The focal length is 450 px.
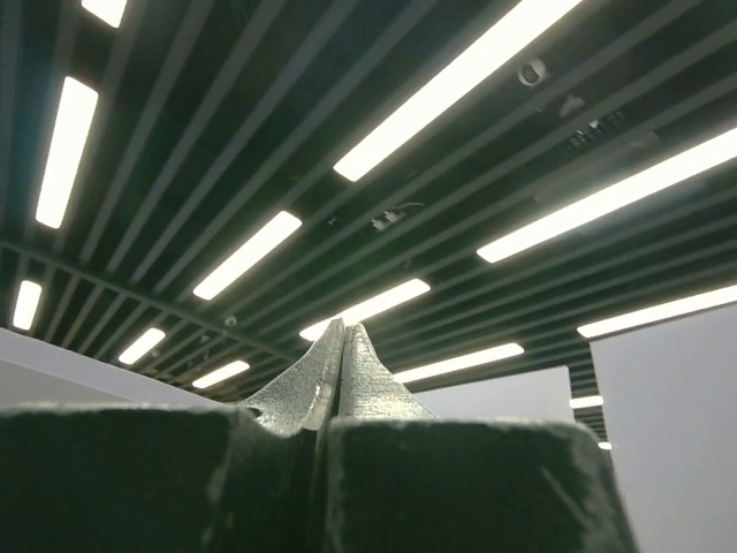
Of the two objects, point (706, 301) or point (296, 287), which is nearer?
point (706, 301)

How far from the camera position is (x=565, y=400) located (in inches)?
35.33

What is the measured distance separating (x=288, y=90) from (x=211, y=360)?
272.1 centimetres

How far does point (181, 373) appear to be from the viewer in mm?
4140

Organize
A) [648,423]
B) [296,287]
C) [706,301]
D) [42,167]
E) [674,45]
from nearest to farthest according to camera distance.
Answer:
[648,423] < [674,45] < [706,301] < [42,167] < [296,287]

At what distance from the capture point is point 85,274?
9.844ft

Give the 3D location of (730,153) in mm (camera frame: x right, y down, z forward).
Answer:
(1189, -410, 1457)

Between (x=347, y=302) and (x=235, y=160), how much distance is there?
115.6 cm

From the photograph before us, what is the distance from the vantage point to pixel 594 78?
144.7 cm

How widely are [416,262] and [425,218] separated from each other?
39.7 cm

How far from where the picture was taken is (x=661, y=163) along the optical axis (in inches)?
61.90

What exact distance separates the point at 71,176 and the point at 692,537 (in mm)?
2679

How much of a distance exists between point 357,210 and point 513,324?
4.071ft

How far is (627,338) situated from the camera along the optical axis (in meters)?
0.78

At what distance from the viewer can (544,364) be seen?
9.954 ft

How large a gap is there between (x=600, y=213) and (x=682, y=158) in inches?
13.53

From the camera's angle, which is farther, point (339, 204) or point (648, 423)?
point (339, 204)

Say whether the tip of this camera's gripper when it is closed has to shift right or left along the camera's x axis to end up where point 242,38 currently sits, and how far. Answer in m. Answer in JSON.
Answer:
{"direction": "left", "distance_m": 0.437}

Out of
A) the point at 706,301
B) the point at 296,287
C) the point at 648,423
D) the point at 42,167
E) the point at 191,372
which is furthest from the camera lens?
the point at 191,372

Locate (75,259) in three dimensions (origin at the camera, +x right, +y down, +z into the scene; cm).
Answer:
(-191.8, -12.9, 293.8)

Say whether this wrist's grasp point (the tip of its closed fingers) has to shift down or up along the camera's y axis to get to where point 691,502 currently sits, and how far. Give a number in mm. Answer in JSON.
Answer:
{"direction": "down", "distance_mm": 291}

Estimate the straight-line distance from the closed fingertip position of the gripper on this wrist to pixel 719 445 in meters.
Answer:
0.71

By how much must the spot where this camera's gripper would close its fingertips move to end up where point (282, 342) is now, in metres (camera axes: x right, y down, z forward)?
(-0.636, 0.465, 3.291)

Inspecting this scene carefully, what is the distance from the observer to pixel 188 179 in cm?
222.9

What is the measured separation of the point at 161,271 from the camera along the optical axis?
9.639ft

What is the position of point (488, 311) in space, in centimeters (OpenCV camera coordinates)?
(73.8, 19.5, 273.1)

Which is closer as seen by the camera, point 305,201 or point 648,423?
point 648,423
